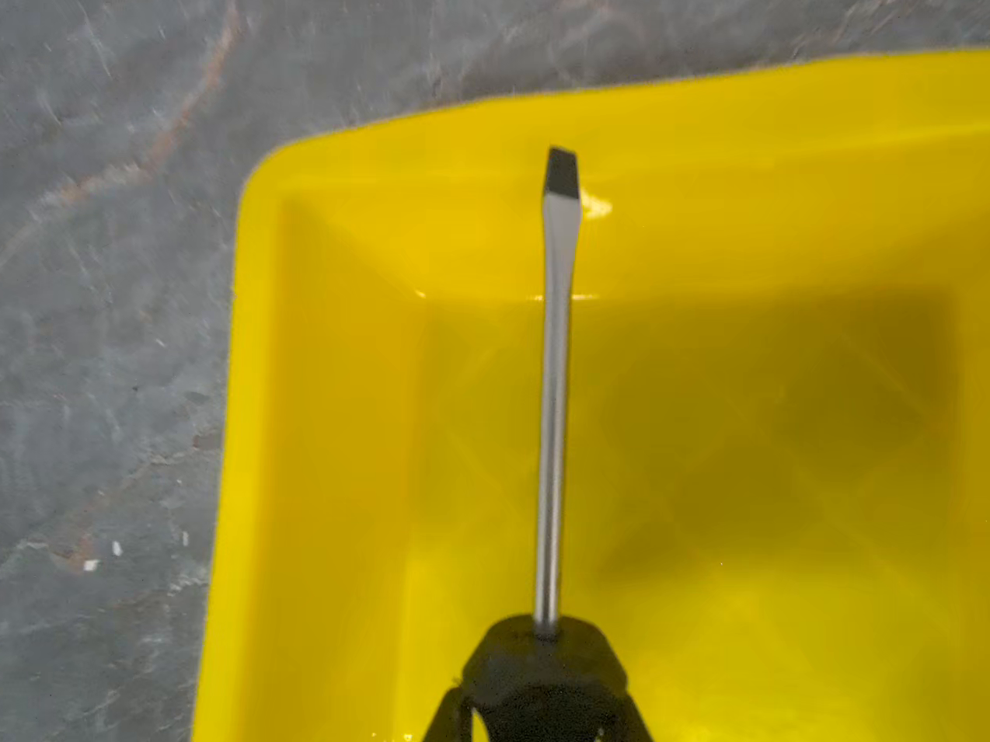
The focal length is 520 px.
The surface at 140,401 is 0.0 centimeters above the work surface.
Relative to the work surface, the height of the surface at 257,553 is 7.5 centimeters.
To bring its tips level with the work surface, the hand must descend 7.4 centimeters.
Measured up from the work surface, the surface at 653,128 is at 7.2 centimeters.
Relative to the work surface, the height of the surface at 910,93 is 7.3 centimeters.
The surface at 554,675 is 9.1 centimeters above the work surface.
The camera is 17.0 centimeters above the work surface.
